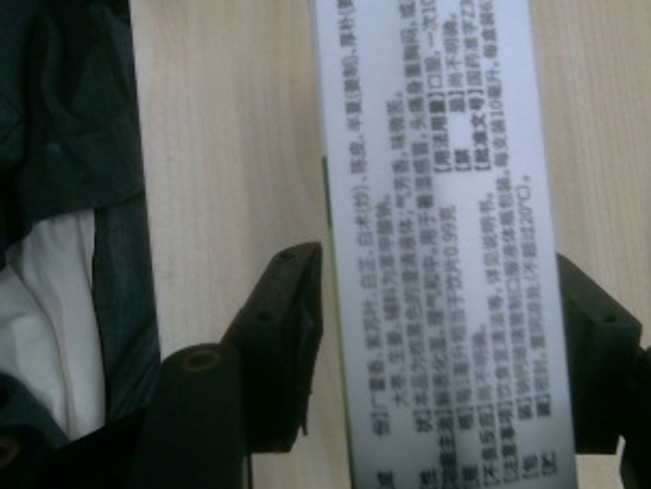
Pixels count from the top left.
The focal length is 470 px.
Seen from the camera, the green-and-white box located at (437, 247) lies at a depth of 0.05 metres.
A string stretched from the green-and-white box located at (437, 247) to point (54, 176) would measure 0.24 metres.
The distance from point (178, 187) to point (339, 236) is 0.12 metres.
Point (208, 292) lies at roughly 0.15 metres from the camera.
